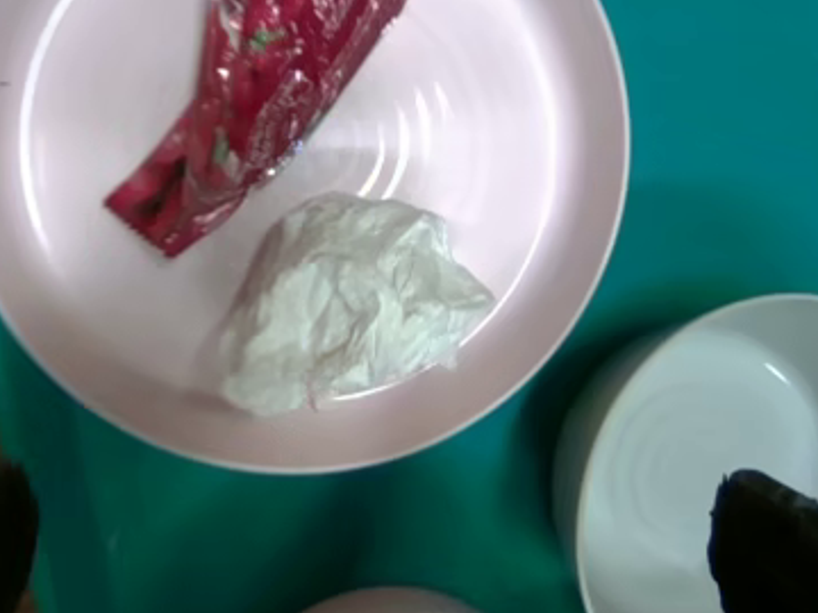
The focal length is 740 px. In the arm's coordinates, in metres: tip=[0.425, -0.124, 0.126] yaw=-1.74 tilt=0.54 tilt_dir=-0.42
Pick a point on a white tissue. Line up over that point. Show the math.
White tissue: at (341, 307)
Spot straight below the gripper: (317, 389)
Error right in the picture ~ 0.006 m
Error up in the picture ~ 0.022 m
Picture right, in the arm's axes = (cos(yaw), sin(yaw)) = (cos(-1.74), sin(-1.74)) = (-0.168, -0.986)
Picture up, in the arm's axes = (-sin(yaw), cos(yaw)) = (0.986, -0.168)
Move = error right * picture right + error up * picture up = 0.006 * (-0.168, -0.986) + 0.022 * (0.986, -0.168) = (0.021, -0.010) m
New position = tip + move = (0.425, -0.124) + (0.021, -0.010) = (0.446, -0.134) m
Length of the move = sqrt(0.021**2 + (-0.010)**2) = 0.023 m
Lined up before moving (within 0.02 m)? 0.023 >= 0.02, so no
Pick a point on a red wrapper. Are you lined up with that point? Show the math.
Red wrapper: at (296, 35)
Spot straight below the gripper: (317, 389)
Error right in the picture ~ -0.007 m
Error up in the picture ~ 0.095 m
Picture right, in the arm's axes = (cos(yaw), sin(yaw)) = (cos(-1.74), sin(-1.74)) = (-0.168, -0.986)
Picture up, in the arm's axes = (-sin(yaw), cos(yaw)) = (0.986, -0.168)
Move = error right * picture right + error up * picture up = -0.007 * (-0.168, -0.986) + 0.095 * (0.986, -0.168) = (0.095, -0.009) m
New position = tip + move = (0.425, -0.124) + (0.095, -0.009) = (0.520, -0.133) m
Length of the move = sqrt(0.095**2 + (-0.009)**2) = 0.095 m
Lined up (within 0.02 m)? 0.095 >= 0.02, so no
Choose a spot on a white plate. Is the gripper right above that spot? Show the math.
White plate: at (60, 80)
Spot straight below the gripper: (317, 389)
Error right in the picture ~ -0.072 m
Error up in the picture ~ 0.085 m
Picture right, in the arm's axes = (cos(yaw), sin(yaw)) = (cos(-1.74), sin(-1.74)) = (-0.168, -0.986)
Picture up, in the arm's axes = (-sin(yaw), cos(yaw)) = (0.986, -0.168)
Move = error right * picture right + error up * picture up = -0.072 * (-0.168, -0.986) + 0.085 * (0.986, -0.168) = (0.096, 0.057) m
New position = tip + move = (0.425, -0.124) + (0.096, 0.057) = (0.521, -0.067) m
Length of the move = sqrt(0.096**2 + 0.057**2) = 0.112 m
Lined up (within 0.02 m)? 0.112 >= 0.02, so no
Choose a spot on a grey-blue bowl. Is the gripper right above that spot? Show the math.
Grey-blue bowl: at (785, 441)
Spot straight below the gripper: (317, 389)
Error right in the picture ~ 0.153 m
Error up in the picture ~ -0.022 m
Picture right, in the arm's axes = (cos(yaw), sin(yaw)) = (cos(-1.74), sin(-1.74)) = (-0.168, -0.986)
Picture up, in the arm's axes = (-sin(yaw), cos(yaw)) = (0.986, -0.168)
Move = error right * picture right + error up * picture up = 0.153 * (-0.168, -0.986) + (-0.022) * (0.986, -0.168) = (-0.047, -0.147) m
New position = tip + move = (0.425, -0.124) + (-0.047, -0.147) = (0.378, -0.271) m
Length of the move = sqrt((-0.047)**2 + (-0.147)**2) = 0.154 m
Lined up (within 0.02 m)? 0.154 >= 0.02, so no
